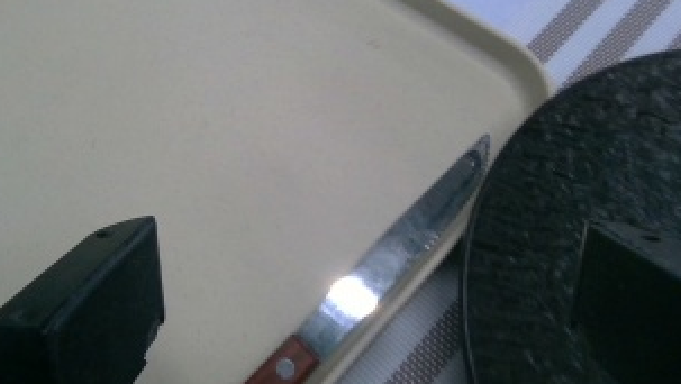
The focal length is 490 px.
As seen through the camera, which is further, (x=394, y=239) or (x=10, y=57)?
(x=10, y=57)

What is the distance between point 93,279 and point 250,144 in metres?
0.136

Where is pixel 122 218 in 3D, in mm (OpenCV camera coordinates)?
(-86, 11, 190)

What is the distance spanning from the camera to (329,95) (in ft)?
0.690

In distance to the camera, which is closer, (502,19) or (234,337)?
(234,337)

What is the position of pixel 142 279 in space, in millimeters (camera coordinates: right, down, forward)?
(-34, 15, 83)

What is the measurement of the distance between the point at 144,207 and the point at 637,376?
0.170m

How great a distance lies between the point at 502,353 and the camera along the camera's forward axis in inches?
5.78

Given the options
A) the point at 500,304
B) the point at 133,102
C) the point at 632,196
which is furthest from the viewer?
the point at 133,102

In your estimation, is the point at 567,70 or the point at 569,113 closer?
the point at 569,113

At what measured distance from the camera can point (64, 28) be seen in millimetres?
232

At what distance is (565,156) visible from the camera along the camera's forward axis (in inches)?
6.90

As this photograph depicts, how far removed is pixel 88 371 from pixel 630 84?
0.645 feet

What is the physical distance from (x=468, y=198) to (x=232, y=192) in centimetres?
9.1

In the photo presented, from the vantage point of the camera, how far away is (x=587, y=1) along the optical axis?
233 millimetres

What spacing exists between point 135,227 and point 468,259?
0.106 meters

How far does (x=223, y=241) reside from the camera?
18.4 cm

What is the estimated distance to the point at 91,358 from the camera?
0.068 m

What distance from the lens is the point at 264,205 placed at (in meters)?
0.190

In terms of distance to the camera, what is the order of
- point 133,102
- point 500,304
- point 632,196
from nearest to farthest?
point 500,304 < point 632,196 < point 133,102

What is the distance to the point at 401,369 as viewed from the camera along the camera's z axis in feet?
0.538

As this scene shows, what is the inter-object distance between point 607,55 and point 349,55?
0.113 metres

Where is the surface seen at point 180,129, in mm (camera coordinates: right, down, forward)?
(-68, -27, 206)
